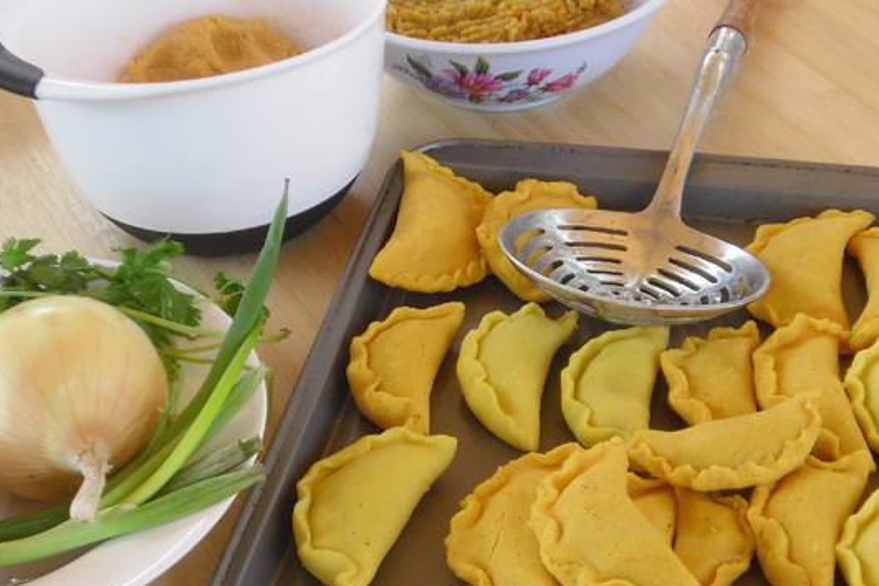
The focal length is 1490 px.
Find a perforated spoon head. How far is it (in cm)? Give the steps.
Pixel: (631, 265)
Edge pixels: (499, 242), (767, 288)
Size in the image = sqrt((767 - 499)^2 + (288 - 242)^2) = 272 px
Actual size: about 12.1 cm
Distance = focal length * actual size / size in the image = 1490 * 12.1 / 272 = 66.3 cm
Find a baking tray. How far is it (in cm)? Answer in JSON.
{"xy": [417, 557], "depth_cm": 57.6}
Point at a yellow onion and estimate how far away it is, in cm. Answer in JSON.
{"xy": [58, 398], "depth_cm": 52.5}
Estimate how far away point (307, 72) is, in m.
0.606
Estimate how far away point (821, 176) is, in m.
0.693
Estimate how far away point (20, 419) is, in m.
0.526
